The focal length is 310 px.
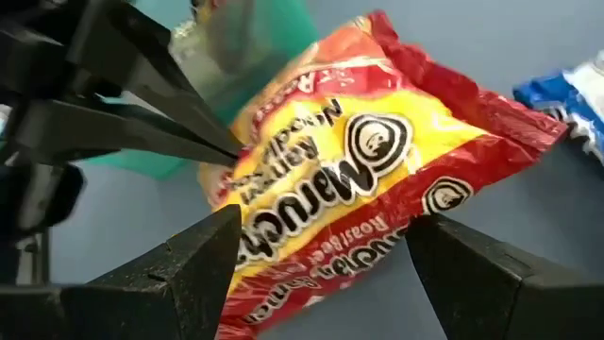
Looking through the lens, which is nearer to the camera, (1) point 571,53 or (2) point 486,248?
(2) point 486,248

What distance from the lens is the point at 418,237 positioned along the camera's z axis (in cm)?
9.7

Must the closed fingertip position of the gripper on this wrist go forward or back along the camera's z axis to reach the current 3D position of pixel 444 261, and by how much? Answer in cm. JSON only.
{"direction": "back", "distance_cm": 2.6}

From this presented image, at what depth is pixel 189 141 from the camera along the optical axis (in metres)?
0.151

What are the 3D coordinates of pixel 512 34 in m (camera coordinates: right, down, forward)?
(0.097, -0.062, 0.138)

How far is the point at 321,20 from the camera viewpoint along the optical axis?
0.219 m

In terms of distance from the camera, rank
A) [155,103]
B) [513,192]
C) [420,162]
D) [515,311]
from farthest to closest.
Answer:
[155,103] > [513,192] > [420,162] > [515,311]

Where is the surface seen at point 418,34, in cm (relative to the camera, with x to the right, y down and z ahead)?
(6.5, -7.4, 16.7)

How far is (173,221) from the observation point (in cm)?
22.3

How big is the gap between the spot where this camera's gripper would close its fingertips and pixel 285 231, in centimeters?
1.7

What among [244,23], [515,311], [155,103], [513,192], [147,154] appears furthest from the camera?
[147,154]

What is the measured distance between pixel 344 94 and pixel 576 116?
85 mm

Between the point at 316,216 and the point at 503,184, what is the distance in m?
0.074

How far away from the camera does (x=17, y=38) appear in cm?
11.1

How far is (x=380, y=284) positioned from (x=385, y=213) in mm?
45

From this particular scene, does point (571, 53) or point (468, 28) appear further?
point (468, 28)

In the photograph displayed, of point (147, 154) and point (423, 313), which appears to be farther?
point (147, 154)

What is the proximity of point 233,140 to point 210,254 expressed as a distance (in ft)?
0.284

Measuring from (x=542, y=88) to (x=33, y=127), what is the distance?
210 millimetres

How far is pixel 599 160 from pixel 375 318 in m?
0.098

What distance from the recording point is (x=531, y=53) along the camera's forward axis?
131 millimetres

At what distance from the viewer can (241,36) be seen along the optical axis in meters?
0.172

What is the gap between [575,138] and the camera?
0.365ft

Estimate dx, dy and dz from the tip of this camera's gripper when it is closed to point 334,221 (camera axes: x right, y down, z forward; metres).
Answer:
(0.002, -0.001, -0.003)

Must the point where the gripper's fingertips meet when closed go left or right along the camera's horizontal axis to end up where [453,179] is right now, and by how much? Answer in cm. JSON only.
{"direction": "right", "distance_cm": 3.6}

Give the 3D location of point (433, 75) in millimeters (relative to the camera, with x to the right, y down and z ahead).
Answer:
(51, -36, 117)

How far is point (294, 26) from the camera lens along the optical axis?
0.183 m
